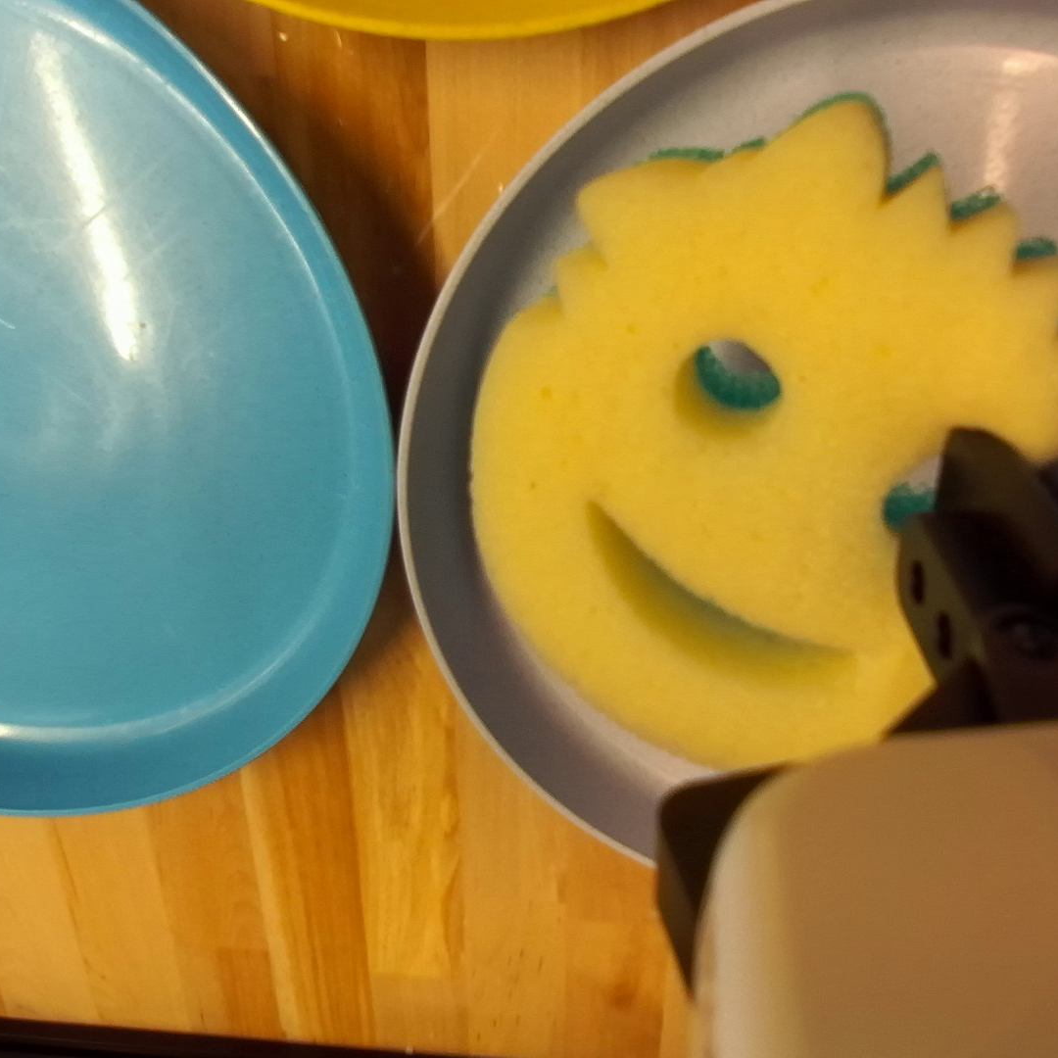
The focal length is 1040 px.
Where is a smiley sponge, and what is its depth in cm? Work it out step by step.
Position in the image: (798, 317)
Endpoints: (584, 698), (934, 165)
Size in the image = √((934 − 584)² + (698 − 165)²) = 638 px
Physical size ≈ 9.6 cm
Depth = focal length × physical size / size in the image = 1040 × 9.6 / 638 = 15.6 cm
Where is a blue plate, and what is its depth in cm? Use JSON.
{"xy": [27, 424], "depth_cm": 27.8}
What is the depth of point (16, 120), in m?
0.24
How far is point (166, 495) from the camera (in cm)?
28.5
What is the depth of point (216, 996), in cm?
38.3
